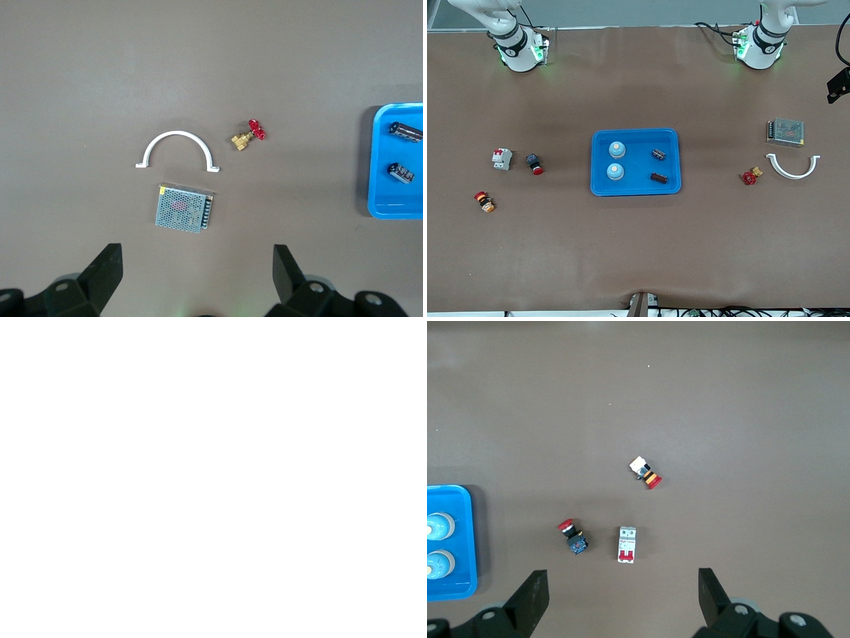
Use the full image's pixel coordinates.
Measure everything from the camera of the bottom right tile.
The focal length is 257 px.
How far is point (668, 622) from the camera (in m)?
0.628
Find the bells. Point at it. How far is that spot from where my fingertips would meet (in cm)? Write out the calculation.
Where the fingertips would meet: at (622, 573), depth ~ 16.4 cm
Bells: at (437, 527), depth ~ 55.3 cm
Forward = object depth - fingertip depth = 55.3 - 16.4 = 38.9 cm
Right of the fingertips ~ -43.1 cm
Down from the fingertips ~ 4.1 cm
Total distance = sqrt(forward**2 + right**2 + down**2) = sqrt(38.9**2 + (-43.1)**2 + 4.1**2) = 58.2 cm
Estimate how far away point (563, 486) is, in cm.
60.2
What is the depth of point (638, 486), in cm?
60.9
